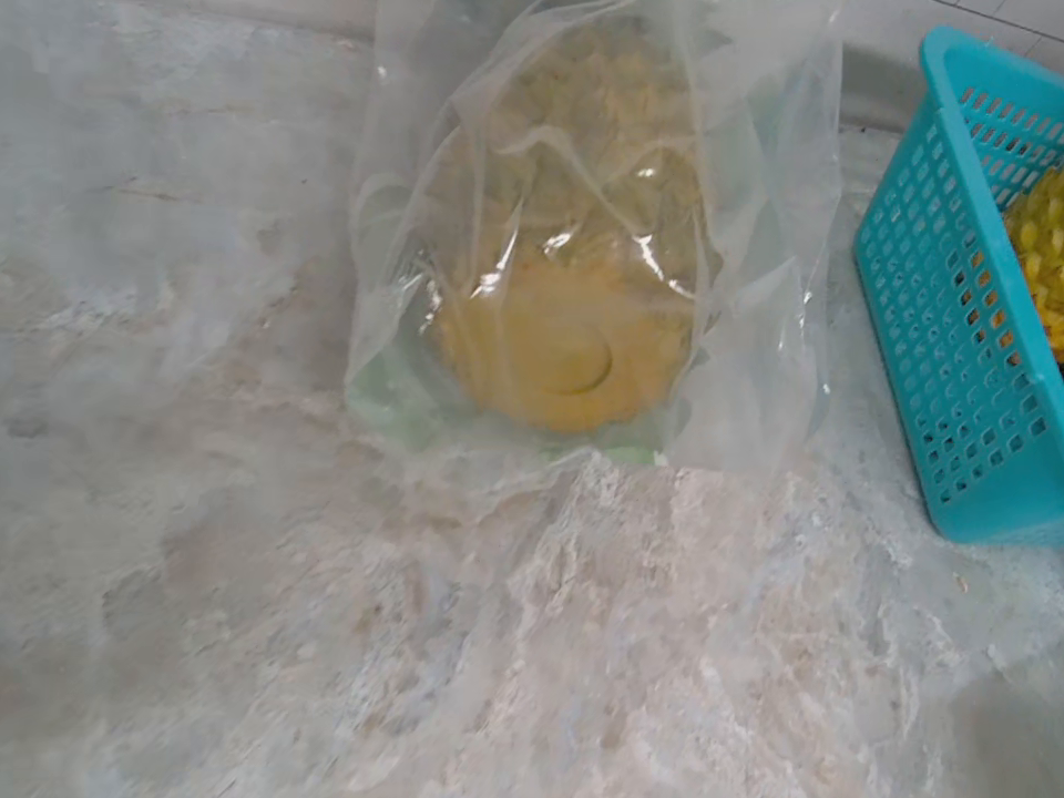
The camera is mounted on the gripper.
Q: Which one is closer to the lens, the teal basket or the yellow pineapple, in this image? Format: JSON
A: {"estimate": "yellow pineapple"}
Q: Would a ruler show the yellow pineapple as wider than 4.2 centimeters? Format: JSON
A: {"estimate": true}
